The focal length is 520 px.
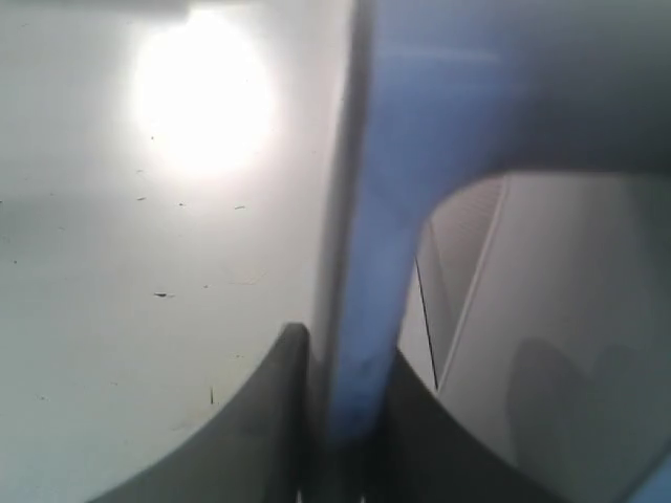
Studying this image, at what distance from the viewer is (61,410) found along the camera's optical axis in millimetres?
238

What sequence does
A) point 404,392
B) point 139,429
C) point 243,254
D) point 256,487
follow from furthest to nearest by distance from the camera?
point 243,254
point 139,429
point 404,392
point 256,487

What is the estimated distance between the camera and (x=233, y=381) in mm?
255

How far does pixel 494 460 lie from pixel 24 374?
0.251 metres

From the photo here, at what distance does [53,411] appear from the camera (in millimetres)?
238

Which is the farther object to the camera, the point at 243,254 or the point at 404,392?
the point at 243,254

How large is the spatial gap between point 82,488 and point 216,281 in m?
0.125

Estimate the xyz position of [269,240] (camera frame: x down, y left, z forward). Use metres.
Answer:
(0.008, 0.042, 0.339)

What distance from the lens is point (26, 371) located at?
0.829 ft

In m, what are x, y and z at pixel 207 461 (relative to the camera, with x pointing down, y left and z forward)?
(0.029, 0.016, 0.066)

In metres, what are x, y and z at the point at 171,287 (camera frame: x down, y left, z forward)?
(0.034, 0.095, 0.302)

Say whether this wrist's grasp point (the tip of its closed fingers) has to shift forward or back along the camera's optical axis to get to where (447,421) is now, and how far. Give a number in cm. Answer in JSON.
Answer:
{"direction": "back", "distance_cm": 4.0}

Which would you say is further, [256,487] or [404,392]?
[404,392]

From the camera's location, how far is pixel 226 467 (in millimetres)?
64

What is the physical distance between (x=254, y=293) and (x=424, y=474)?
244mm

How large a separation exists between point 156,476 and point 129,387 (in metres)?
0.209

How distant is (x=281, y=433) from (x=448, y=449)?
24mm

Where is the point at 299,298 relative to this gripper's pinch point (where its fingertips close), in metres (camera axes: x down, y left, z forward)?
(0.008, 0.020, 0.181)

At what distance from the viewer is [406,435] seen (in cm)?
7.5

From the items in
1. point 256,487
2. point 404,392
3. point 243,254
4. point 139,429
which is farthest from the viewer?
point 243,254

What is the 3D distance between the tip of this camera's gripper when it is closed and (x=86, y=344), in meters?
0.196

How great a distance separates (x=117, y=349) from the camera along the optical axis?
0.267 meters

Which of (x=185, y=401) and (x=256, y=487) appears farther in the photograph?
(x=185, y=401)

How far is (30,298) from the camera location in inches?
11.32

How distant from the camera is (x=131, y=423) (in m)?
0.235
